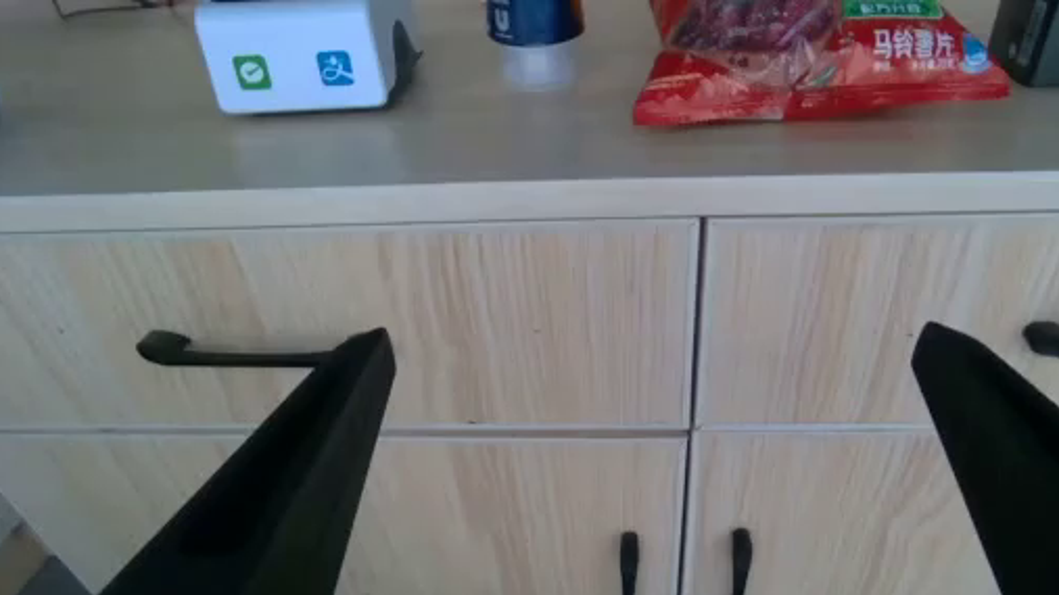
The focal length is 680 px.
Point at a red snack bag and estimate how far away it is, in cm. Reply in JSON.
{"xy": [763, 59], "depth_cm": 29.6}
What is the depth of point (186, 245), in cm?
31.1
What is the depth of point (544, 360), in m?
0.36
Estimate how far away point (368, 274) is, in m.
0.32
